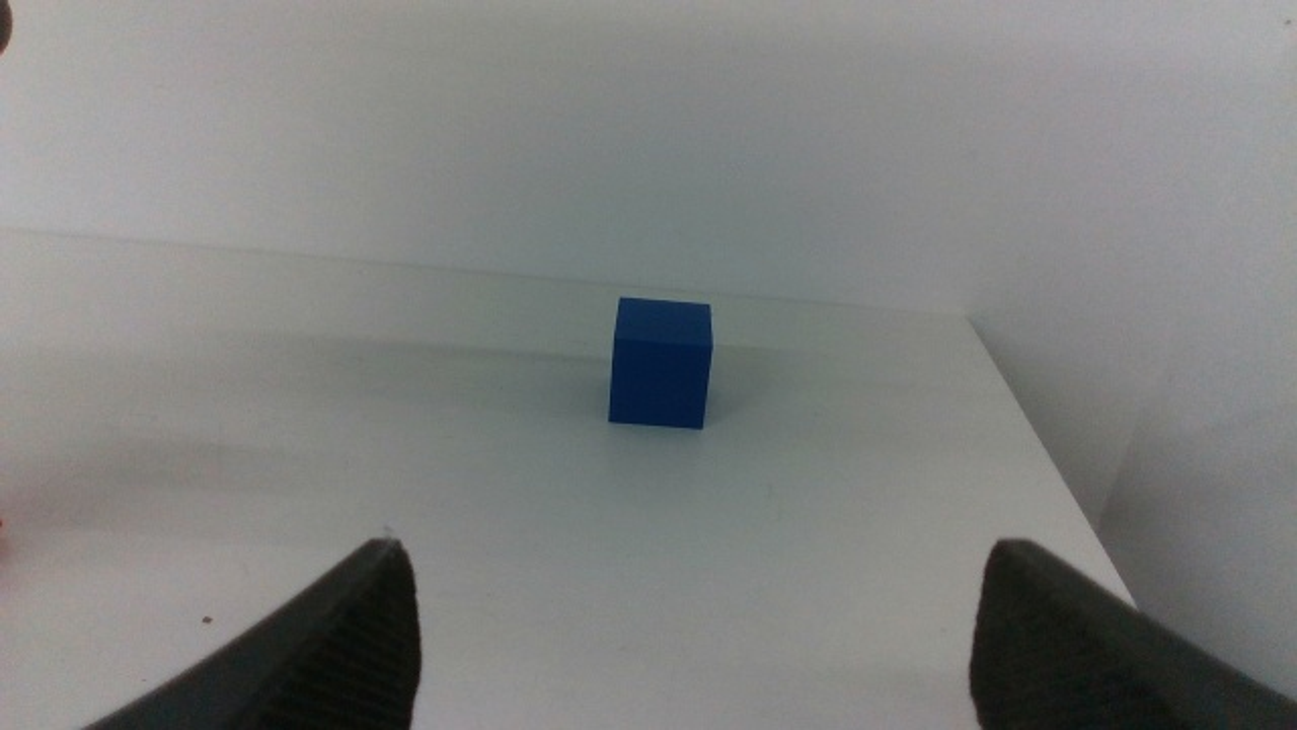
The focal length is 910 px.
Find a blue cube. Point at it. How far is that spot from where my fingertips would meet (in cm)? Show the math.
Where the fingertips would meet: pixel (691, 616), depth ≈ 11.9 cm
Blue cube: pixel (663, 327), depth ≈ 47.7 cm
Forward = object depth − fingertip depth = 47.7 − 11.9 = 35.8 cm
Right of the fingertips ≈ 0.8 cm
Down from the fingertips ≈ -5.4 cm
Distance = √(forward² + right² + down²) = √(35.8² + 0.8² + (-5.4)²) = 36.2 cm
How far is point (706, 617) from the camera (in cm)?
36.8
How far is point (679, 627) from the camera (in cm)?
36.1
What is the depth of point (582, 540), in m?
0.40
